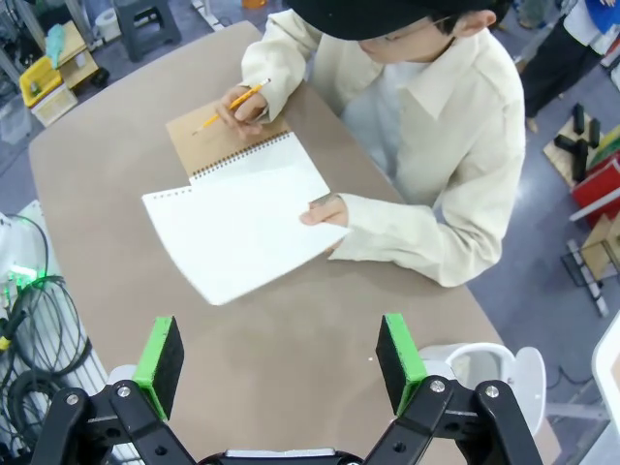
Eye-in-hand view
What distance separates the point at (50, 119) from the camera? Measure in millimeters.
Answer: Somewhere near 1513 millimeters.
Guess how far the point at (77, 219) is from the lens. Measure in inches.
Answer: It's 21.7 inches away.
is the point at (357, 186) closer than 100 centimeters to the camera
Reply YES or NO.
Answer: YES
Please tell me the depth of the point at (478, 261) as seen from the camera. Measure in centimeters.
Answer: Maybe 52.7 centimeters.
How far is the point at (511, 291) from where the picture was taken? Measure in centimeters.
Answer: About 150.6 centimeters.
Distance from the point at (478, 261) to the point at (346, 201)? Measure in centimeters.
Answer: Roughly 24.0 centimeters in a straight line.
